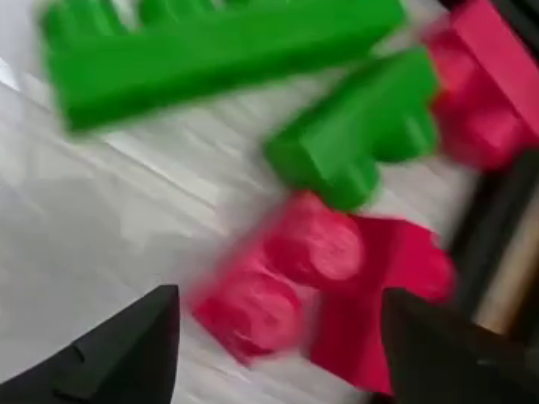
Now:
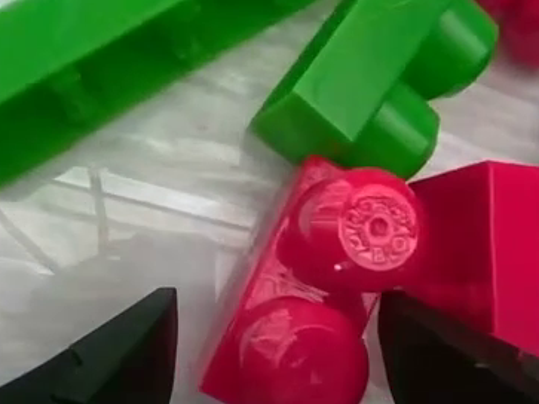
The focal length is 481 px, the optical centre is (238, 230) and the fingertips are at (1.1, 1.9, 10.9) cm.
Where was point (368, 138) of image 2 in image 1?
[336, 182]
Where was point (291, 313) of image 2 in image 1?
[265, 285]
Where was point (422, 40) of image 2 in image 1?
[388, 130]
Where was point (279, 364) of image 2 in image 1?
[251, 312]
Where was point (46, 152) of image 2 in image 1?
[110, 117]
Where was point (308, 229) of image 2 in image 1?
[291, 240]
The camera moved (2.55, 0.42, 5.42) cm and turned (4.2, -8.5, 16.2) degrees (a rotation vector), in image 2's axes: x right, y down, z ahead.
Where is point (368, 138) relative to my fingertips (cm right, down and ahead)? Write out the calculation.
Same point in image 1: (336, 182)
Lens distortion: small
Corrected for the turn = (336, 182) rotated by (-4.2, 8.5, -16.2) degrees = (398, 179)
Shift in y = 179 − 138 = 41 px
Pixels from centre = 179 − 230 = -51 px
Depth = (focal length × move down − pixels from centre × move ahead) ÷ shift = (481 × 0.42 − (-51) × 5.42) ÷ 41 = (202.02 − (-276.42)) ÷ 41 = 478.44 ÷ 41 = 11.7 cm
Right of the camera = (x − centre x) × depth ÷ focal length = (368 − 238) × 11.7 ÷ 481 = 3.2 cm
Down from the camera = (y − centre y) × depth ÷ focal length = (138 − 230) × 11.7 ÷ 481 = -2.2 cm
From the fingertips = (right, down, depth) − fingertips = (3.2, -2.2, 11.7) − (1.1, 1.9, 10.9) = (2.1, -4.1, 0.8) cm
Between the fingers? no
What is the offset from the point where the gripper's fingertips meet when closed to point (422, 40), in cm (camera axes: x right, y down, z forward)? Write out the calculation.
Same point in image 1: (388, 130)
Lens distortion: small
Corrected for the turn = (388, 130) rotated by (-4.2, 8.5, -16.2) degrees = (435, 112)
Shift in y = 112 − 40 = 72 px
Pixels from centre = 112 − 230 = -118 px
Depth = (focal length × move down − pixels from centre × move ahead) ÷ shift = (481 × 0.42 − (-118) × 5.42) ÷ 72 = (202.02 − (-639.56)) ÷ 72 = 841.58 ÷ 72 = 11.7 cm
Right of the camera = (x − centre x) × depth ÷ focal length = (422 − 238) × 11.7 ÷ 481 = 4.5 cm
Down from the camera = (y − centre y) × depth ÷ focal length = (40 − 230) × 11.7 ÷ 481 = -4.6 cm
From the fingertips = (right, down, depth) − fingertips = (4.5, -4.6, 11.7) − (1.1, 1.9, 10.9) = (3.4, -6.5, 0.8) cm
Between the fingers? no
